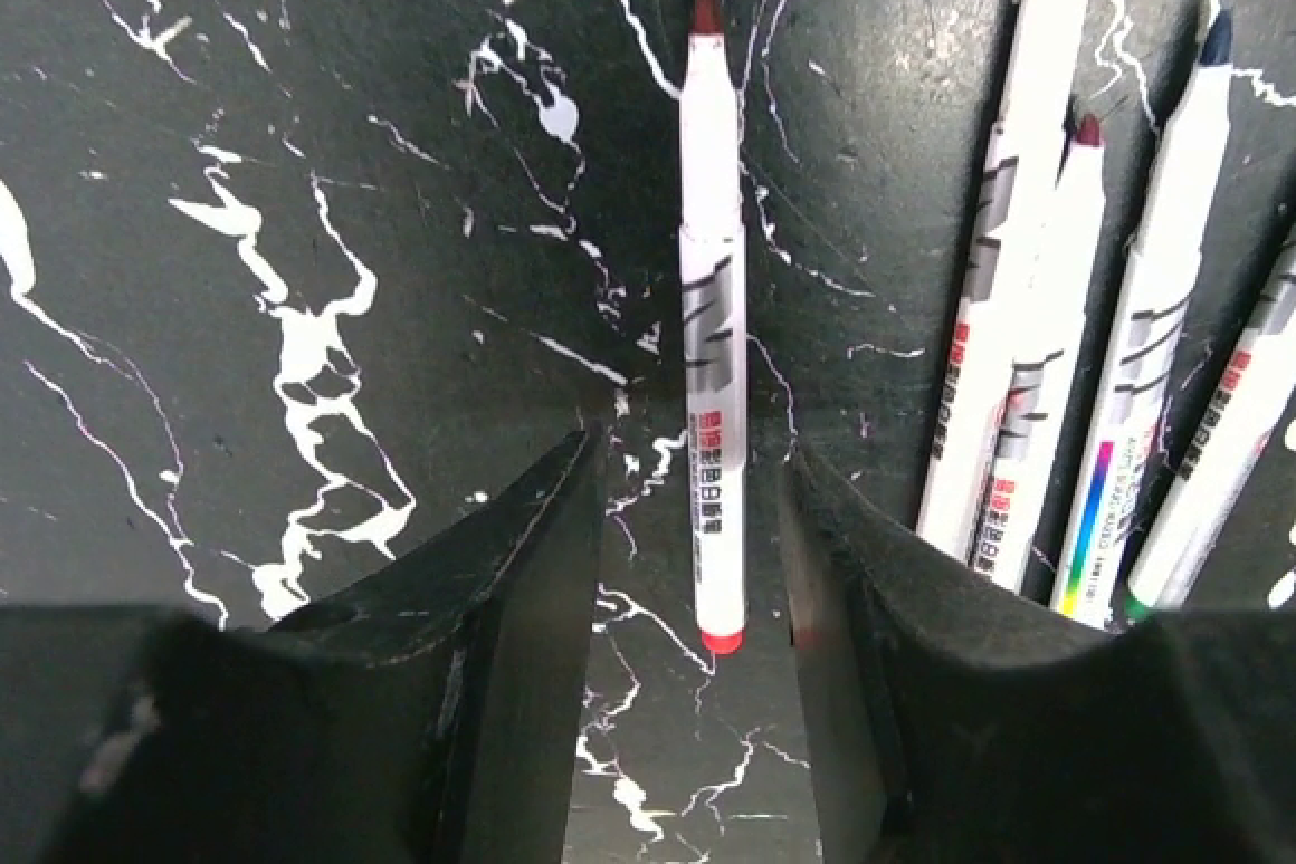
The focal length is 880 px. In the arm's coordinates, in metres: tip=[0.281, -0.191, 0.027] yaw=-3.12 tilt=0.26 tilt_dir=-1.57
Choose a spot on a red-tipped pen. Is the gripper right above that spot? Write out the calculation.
Red-tipped pen: pixel (707, 21)
Spot straight below the gripper: (688, 428)
Gap right in the image ≈ 0.002 m
Gap up in the image ≈ 0.068 m
Image right, in the arm's axes = (cos(yaw), sin(yaw)) = (cos(-3.12), sin(-3.12)) = (-1.000, -0.022)
Image up, in the arm's axes = (-sin(yaw), cos(yaw)) = (0.022, -1.000)
Move = gap right · image right + gap up · image up = 0.002 · (-1.000, -0.022) + 0.068 · (0.022, -1.000) = (-0.001, -0.068) m
New position = tip + move = (0.281, -0.191) + (-0.001, -0.068) = (0.280, -0.259) m
Length of the move = √((-0.001)² + (-0.068)²) = 0.068 m
Lined up (within 0.02 m)? 0.068 ≥ 0.02, so no
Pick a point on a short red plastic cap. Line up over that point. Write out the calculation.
Short red plastic cap: pixel (722, 646)
Spot straight below the gripper: (688, 428)
Gap right in the image ≈ 0.007 m
Gap up in the image ≈ -0.060 m
Image right, in the arm's axes = (cos(yaw), sin(yaw)) = (cos(-3.12), sin(-3.12)) = (-1.000, -0.022)
Image up, in the arm's axes = (-sin(yaw), cos(yaw)) = (0.022, -1.000)
Move = gap right · image right + gap up · image up = 0.007 · (-1.000, -0.022) + (-0.060) · (0.022, -1.000) = (-0.008, 0.060) m
New position = tip + move = (0.281, -0.191) + (-0.008, 0.060) = (0.273, -0.131) m
Length of the move = √((-0.008)² + 0.060²) = 0.061 m
Already lined up (within 0.02 m)? 0.061 ≥ 0.02, so no
